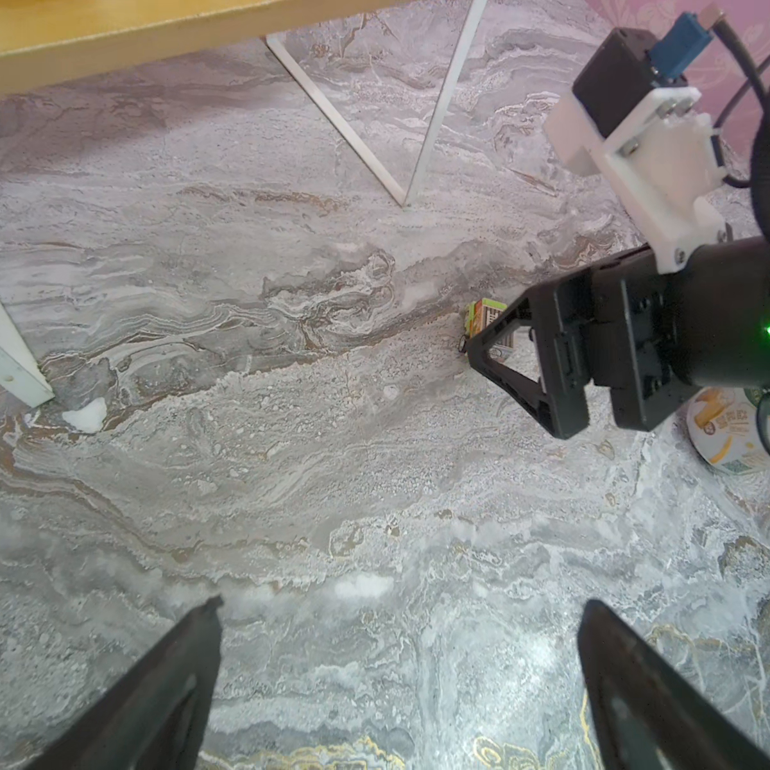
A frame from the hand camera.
(1) In which direction and by how much should the end effector translate sideways to align with the white leg at (415, 180)? No need to be exact.
Solution: Estimate: 12 millimeters to the right.
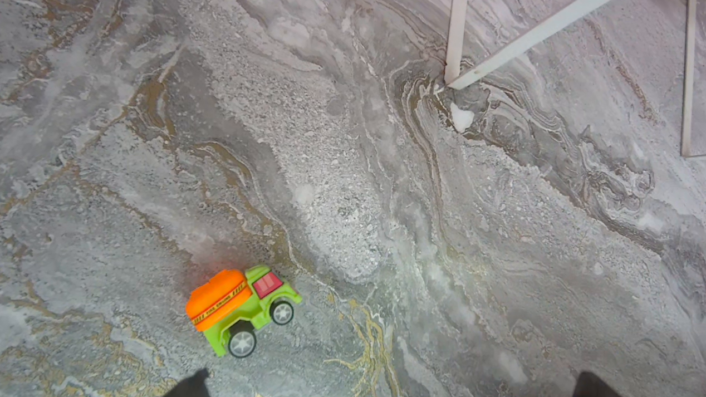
(2) In which direction and by how much should the end effector translate sideways to align with the orange-green truck? No need to be exact.
Solution: Estimate: 76 millimeters to the left.
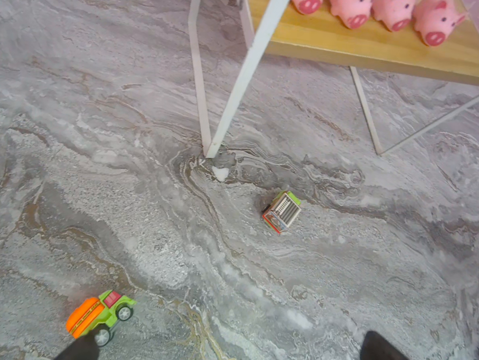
(3) In which direction and by how much should the end effector translate sideways to align with the pig at (435, 13)? No need to be exact.
Solution: Estimate: 185 millimeters to the right.
